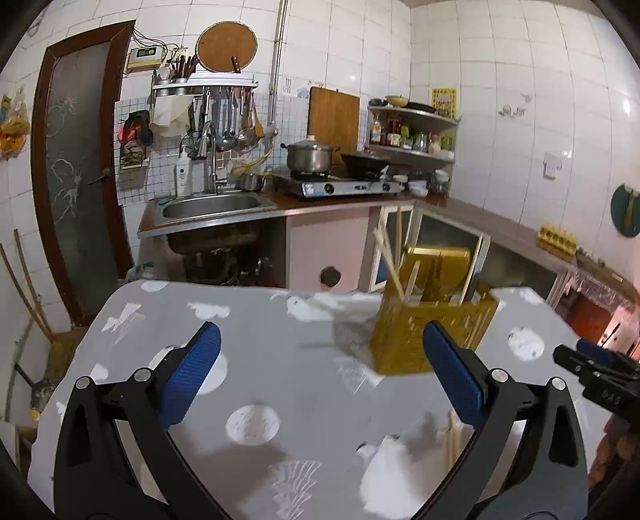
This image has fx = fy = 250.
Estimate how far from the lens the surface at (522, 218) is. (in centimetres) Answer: Maybe 132.7 cm.
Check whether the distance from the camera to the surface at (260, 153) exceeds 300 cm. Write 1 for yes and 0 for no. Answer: 0
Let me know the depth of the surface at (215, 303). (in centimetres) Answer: 41.3 cm, roughly.
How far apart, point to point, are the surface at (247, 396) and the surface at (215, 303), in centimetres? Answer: Best guess: 20.2 cm.
